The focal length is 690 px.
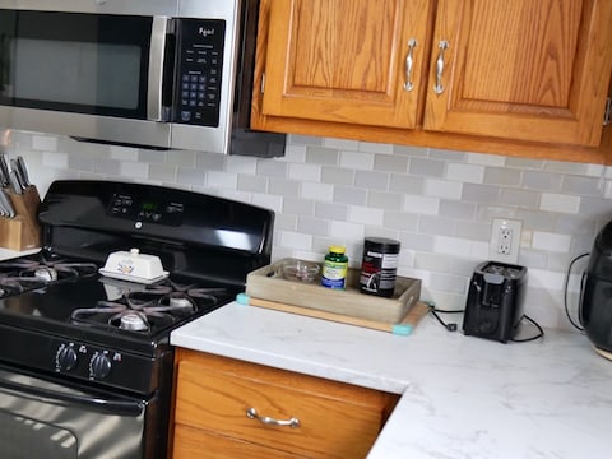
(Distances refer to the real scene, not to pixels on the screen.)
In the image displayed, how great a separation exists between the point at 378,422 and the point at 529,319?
0.64 m

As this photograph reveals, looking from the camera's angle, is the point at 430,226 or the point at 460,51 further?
the point at 430,226

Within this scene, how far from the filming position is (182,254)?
6.82 ft

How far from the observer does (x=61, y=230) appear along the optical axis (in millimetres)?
2227

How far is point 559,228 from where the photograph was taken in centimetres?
180

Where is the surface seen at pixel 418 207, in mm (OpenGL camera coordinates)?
(314, 62, -1910)

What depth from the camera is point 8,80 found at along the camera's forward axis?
1.89 metres

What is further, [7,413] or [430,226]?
[430,226]

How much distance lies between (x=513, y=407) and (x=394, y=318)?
0.43m

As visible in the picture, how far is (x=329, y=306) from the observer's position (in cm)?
174

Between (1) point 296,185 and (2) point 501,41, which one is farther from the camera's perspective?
(1) point 296,185

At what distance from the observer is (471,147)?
5.18 feet

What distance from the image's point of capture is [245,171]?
6.82 ft

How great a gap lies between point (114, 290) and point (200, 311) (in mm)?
319

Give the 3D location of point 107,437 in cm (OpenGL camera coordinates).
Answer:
(-44, -46, -153)

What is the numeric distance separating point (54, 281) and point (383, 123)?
1011 mm

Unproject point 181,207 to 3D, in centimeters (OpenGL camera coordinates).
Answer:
(-38, 7, -209)

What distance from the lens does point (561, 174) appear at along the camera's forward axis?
1776 millimetres

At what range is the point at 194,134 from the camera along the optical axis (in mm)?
1708

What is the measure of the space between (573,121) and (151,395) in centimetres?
110

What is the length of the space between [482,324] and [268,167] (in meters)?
0.78
